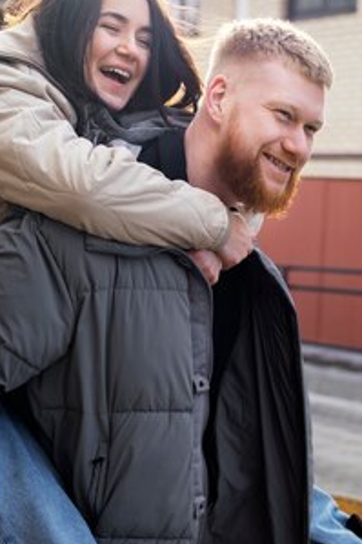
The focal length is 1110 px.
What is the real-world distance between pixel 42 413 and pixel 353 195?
39.9ft

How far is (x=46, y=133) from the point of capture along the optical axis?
203 centimetres

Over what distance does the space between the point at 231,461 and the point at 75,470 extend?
481mm

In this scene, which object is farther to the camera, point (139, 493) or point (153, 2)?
point (153, 2)

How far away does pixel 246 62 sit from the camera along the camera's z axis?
213cm

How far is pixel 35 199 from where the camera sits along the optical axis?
1.97 meters

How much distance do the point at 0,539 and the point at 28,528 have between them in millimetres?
55

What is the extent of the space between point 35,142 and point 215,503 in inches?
34.6

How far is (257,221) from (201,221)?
27 cm

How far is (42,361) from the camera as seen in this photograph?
1929mm

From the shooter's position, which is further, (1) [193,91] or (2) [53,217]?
(1) [193,91]

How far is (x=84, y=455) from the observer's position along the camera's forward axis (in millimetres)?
1955

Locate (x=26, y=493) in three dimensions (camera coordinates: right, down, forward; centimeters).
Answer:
(-27, 38, 190)

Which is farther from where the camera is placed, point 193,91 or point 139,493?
point 193,91

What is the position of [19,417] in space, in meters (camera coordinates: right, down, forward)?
(-0.30, 0.27, 2.02)

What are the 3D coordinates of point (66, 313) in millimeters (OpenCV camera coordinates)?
(-200, 73, 1941)

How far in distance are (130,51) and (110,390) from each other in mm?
734

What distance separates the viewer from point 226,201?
223cm

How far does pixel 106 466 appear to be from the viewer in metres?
1.98

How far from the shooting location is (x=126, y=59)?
2.30m

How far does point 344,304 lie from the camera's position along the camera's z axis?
13.9 meters
